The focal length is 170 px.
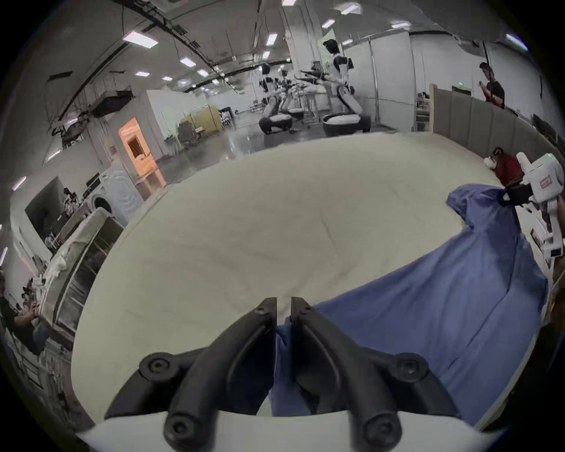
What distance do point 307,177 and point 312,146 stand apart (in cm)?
34.1

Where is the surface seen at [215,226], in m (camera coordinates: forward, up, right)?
(0.416, 0.000, -0.176)

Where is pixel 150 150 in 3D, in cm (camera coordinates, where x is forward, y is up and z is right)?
(477.1, 299.3, -518.1)

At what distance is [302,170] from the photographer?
21.80 inches

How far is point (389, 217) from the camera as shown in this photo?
0.313 meters

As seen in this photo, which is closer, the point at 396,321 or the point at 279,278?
the point at 396,321

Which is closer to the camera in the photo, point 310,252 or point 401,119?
point 310,252

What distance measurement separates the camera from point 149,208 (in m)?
0.667

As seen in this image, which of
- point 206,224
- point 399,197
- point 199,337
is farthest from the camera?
point 206,224

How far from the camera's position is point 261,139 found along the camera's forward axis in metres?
3.207

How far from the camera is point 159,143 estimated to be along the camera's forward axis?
4.730 m

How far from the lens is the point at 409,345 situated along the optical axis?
0.428ft

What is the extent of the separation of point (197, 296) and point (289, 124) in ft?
12.033

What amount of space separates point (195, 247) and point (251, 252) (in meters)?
0.159

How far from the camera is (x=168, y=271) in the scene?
330mm

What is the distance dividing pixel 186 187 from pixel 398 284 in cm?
86.6

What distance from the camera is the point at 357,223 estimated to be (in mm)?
321

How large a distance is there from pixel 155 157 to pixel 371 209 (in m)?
7.539

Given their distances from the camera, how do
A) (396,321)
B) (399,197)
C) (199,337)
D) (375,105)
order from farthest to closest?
1. (375,105)
2. (399,197)
3. (199,337)
4. (396,321)

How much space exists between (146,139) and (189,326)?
7495mm

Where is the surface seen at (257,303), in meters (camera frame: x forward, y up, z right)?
(0.242, -0.119, -0.039)

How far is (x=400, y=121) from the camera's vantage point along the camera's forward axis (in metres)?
1.983

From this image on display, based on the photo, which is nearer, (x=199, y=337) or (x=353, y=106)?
(x=199, y=337)
